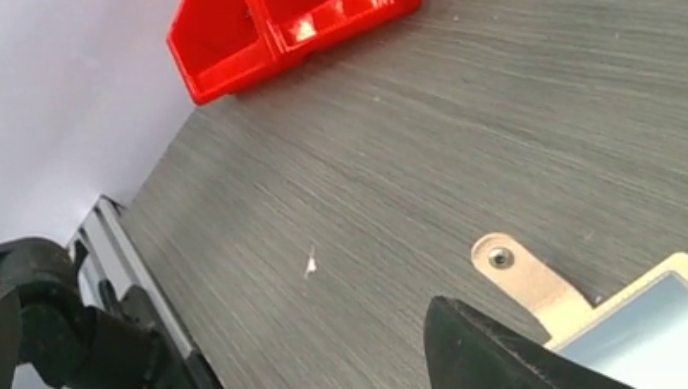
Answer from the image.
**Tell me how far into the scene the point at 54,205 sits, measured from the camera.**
Around 31 inches.

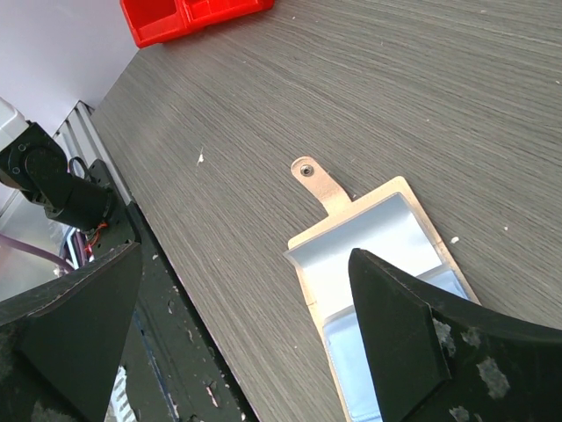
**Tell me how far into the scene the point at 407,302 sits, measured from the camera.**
Around 4 inches.

